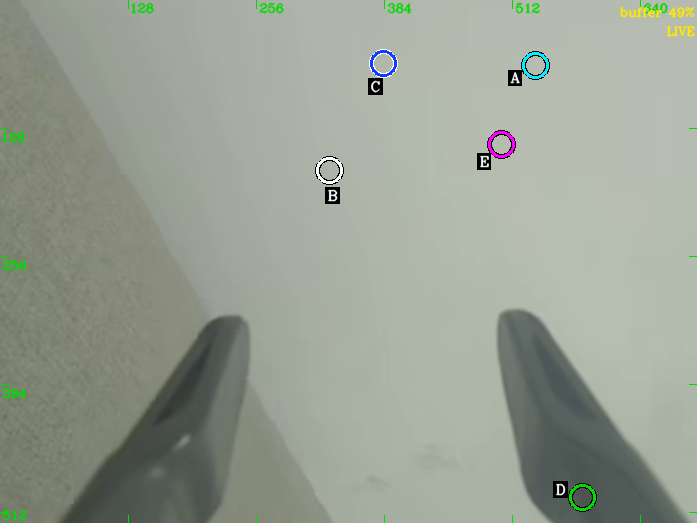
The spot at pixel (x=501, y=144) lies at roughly 646 millimeters from the camera.
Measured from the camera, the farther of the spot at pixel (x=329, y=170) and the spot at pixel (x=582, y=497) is the spot at pixel (x=329, y=170).
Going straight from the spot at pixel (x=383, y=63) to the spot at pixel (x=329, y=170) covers 120 millimeters.
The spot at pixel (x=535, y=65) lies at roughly 602 millimeters from the camera.
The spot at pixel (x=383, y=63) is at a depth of 593 millimeters.
